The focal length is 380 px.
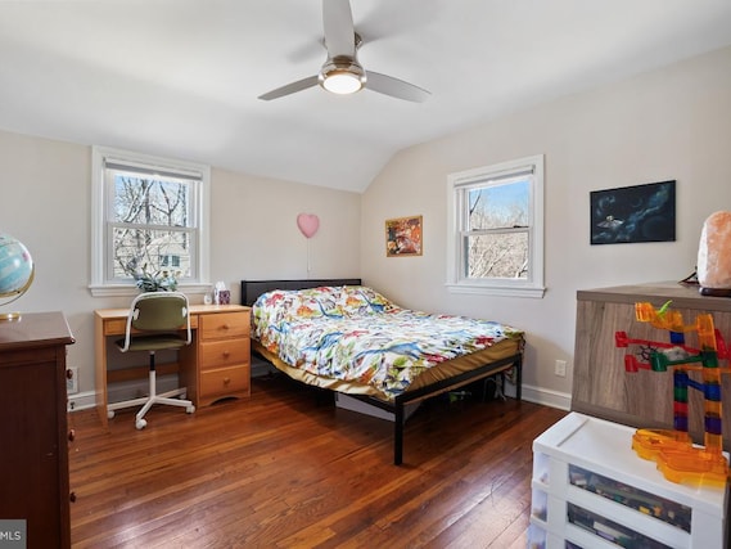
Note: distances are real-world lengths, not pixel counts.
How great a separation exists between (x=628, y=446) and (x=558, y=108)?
103 inches

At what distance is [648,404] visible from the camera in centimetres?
124

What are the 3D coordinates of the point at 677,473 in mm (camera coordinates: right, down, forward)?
(789, 506, 1001)

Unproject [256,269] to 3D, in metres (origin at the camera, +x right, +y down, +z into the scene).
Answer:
(-1.11, -0.05, 3.76)

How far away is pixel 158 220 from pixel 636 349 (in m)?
3.42

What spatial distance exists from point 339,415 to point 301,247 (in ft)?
6.34

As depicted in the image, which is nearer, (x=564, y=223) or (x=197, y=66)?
(x=197, y=66)

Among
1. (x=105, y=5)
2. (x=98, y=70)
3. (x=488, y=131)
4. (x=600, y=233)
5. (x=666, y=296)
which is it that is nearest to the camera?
(x=666, y=296)

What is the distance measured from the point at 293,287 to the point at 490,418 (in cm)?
221

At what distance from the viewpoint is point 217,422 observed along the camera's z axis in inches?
103

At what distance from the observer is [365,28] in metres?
2.03

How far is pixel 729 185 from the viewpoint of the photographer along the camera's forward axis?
2305 millimetres

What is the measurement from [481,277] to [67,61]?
3401 mm

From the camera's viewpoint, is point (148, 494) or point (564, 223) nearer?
point (148, 494)

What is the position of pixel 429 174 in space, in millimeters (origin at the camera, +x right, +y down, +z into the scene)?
(632, -1003, 3824)

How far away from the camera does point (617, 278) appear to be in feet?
8.94

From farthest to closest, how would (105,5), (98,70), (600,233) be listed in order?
(600,233) > (98,70) > (105,5)

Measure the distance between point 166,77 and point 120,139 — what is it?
0.82 metres

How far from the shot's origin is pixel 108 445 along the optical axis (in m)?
2.25

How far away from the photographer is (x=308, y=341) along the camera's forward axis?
275 centimetres

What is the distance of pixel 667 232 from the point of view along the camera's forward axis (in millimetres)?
2513

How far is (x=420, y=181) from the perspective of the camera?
3.92 meters

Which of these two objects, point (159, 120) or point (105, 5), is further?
point (159, 120)
